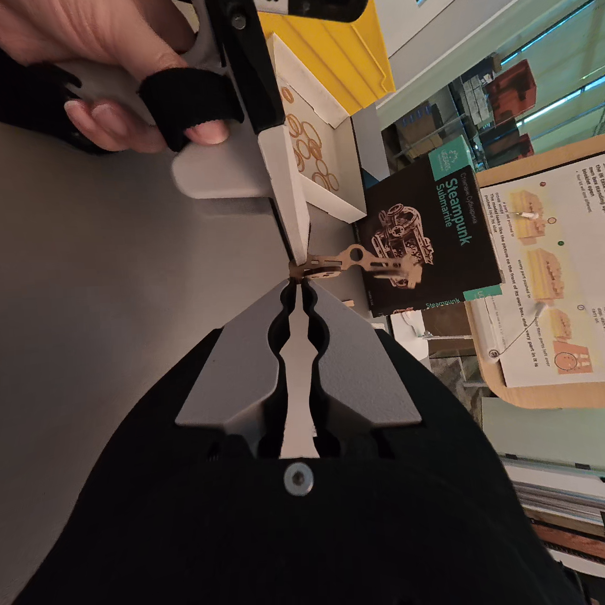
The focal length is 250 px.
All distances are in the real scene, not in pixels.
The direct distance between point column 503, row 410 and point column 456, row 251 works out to 466.4 centimetres.
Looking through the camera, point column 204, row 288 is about 20.7 centimetres away.
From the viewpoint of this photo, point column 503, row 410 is 371.4 centimetres away.
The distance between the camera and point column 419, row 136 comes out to 312.0 centimetres.
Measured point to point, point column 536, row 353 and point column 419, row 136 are 366.8 centimetres apart.
